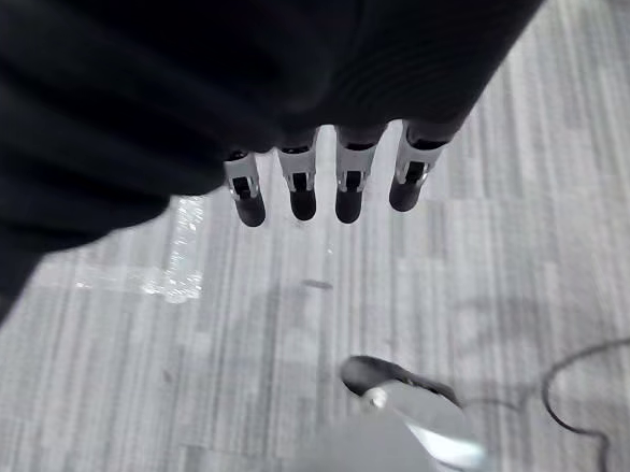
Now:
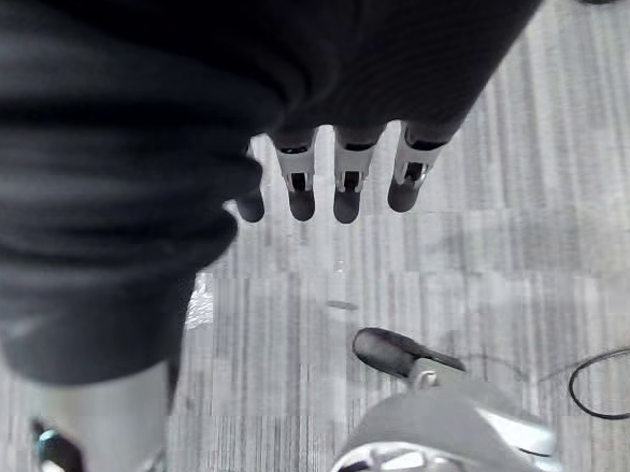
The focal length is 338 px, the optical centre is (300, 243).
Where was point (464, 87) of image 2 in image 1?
on the gripper
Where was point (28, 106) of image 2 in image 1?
on the gripper
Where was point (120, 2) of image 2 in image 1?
on the gripper
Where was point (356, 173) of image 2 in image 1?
on the gripper
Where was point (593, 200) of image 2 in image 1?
[570, 193]
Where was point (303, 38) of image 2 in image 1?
on the gripper
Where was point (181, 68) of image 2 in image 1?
on the gripper
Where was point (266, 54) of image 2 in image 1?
on the gripper
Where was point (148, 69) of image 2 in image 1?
on the gripper
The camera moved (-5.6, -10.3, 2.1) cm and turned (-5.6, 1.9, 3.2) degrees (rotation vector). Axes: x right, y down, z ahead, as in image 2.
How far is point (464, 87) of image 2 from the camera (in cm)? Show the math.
Same point in image 1: it moves with the camera, so can't triangulate
Depth ≈ 8.6 cm
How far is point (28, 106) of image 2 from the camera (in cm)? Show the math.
Same point in image 1: it moves with the camera, so can't triangulate
Depth ≈ 4.6 cm
